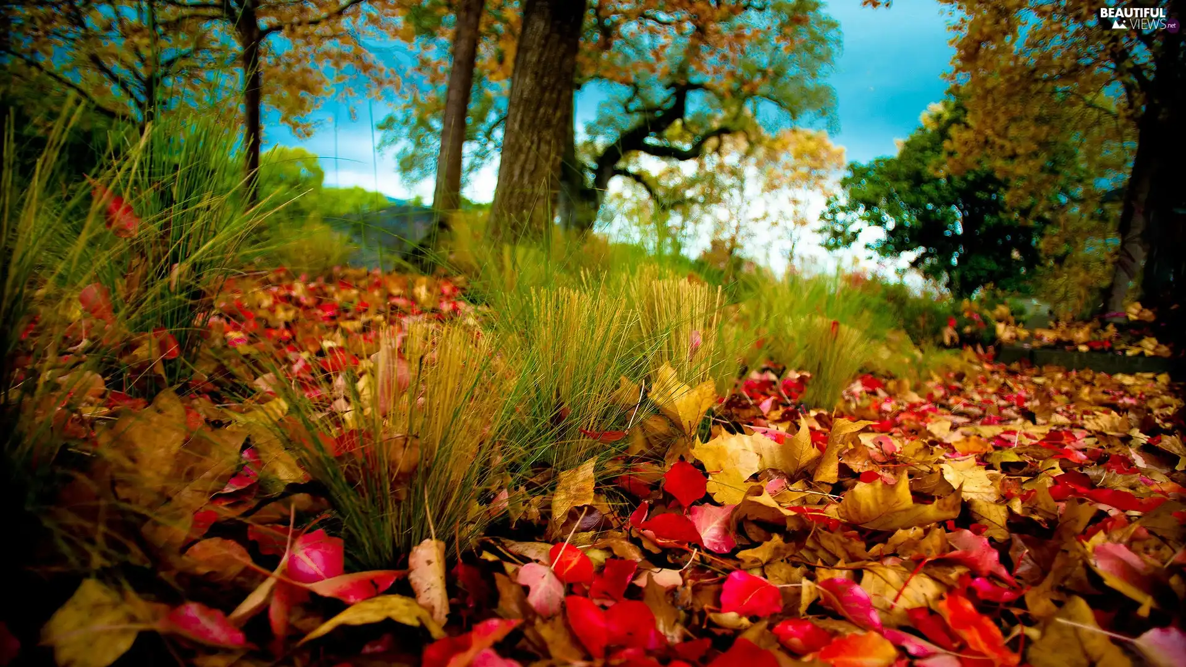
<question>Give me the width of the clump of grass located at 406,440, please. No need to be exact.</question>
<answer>Approx. 0.24 m.</answer>
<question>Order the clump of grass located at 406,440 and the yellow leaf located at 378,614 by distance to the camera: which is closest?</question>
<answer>The yellow leaf.</answer>
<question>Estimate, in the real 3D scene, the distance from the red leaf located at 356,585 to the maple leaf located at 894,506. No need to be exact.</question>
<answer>Approx. 0.51 m.</answer>
